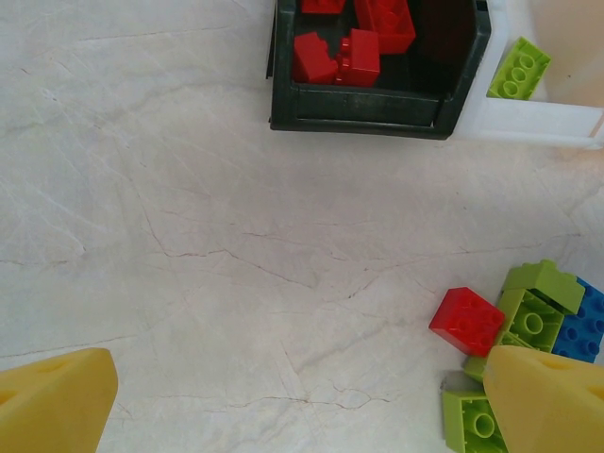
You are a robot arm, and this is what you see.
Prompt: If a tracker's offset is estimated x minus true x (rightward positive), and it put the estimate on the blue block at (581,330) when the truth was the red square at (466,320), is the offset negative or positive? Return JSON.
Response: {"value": "positive"}

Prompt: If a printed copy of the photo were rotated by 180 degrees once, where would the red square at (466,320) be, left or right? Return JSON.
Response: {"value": "left"}

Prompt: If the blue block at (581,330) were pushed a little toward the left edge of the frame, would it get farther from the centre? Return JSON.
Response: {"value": "no"}

